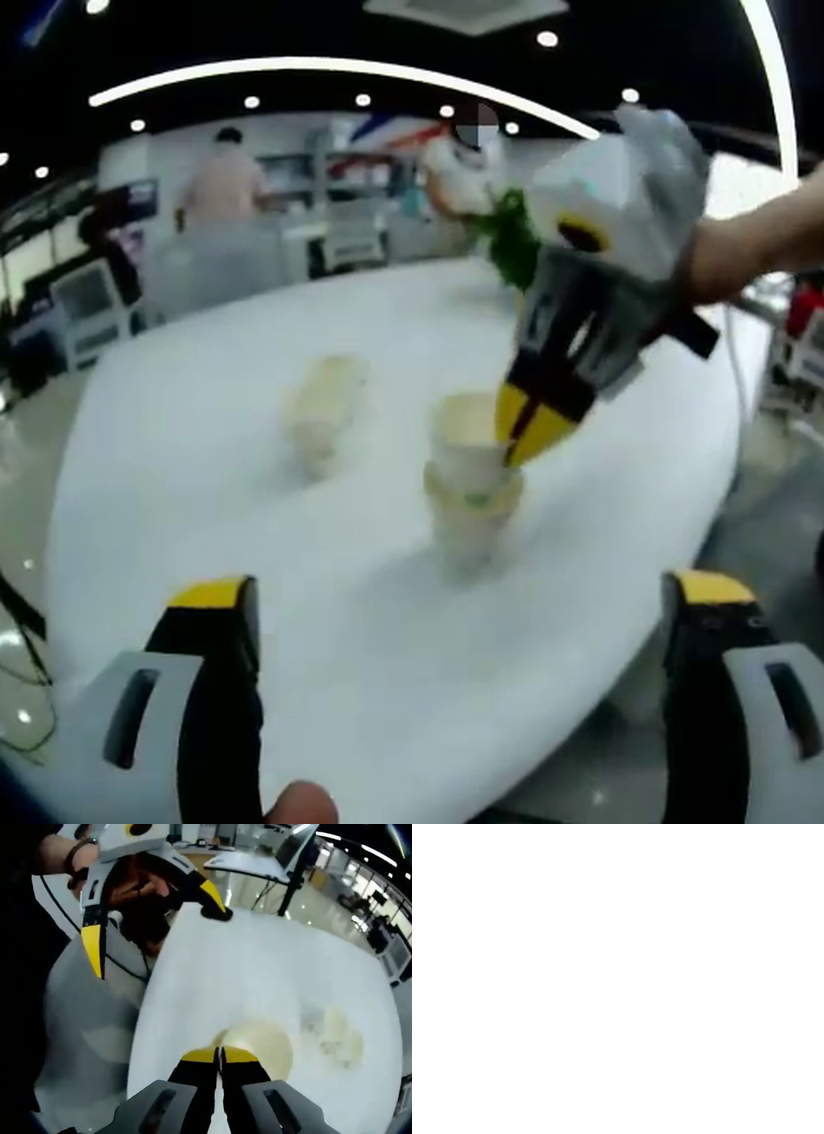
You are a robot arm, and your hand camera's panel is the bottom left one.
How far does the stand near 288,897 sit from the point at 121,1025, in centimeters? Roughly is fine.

72 centimeters

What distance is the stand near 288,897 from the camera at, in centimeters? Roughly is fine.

50 centimeters

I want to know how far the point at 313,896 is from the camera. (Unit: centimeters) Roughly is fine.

285 centimeters

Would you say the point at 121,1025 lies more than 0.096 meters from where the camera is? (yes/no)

yes

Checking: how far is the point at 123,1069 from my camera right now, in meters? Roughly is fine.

0.21 meters

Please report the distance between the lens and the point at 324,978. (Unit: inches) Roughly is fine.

13 inches

